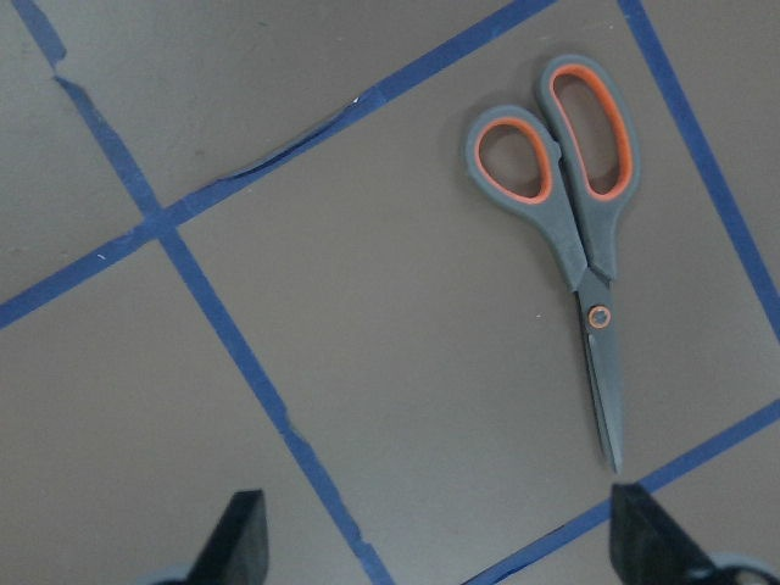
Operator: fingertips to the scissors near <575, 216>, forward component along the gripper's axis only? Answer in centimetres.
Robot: 11.5 cm
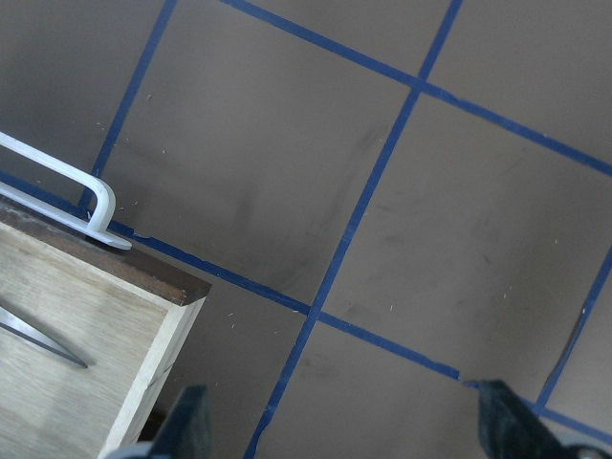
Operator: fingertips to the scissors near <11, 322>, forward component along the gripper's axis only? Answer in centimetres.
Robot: 14.3 cm
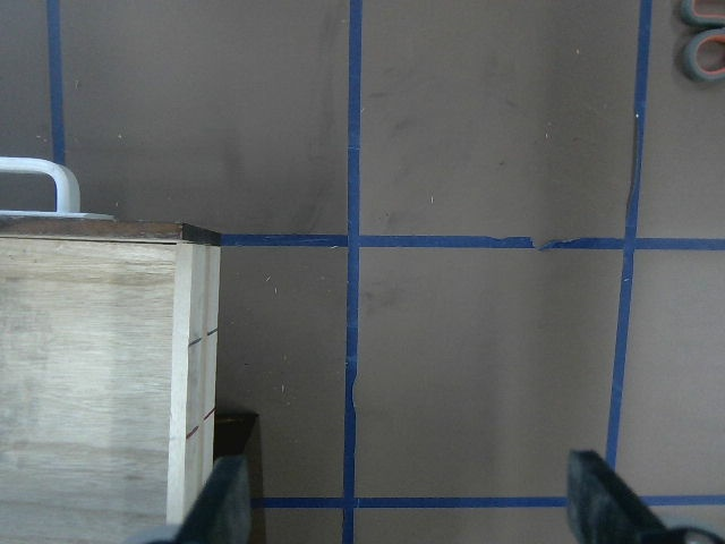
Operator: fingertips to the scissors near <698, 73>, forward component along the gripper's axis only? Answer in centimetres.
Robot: 28.7 cm
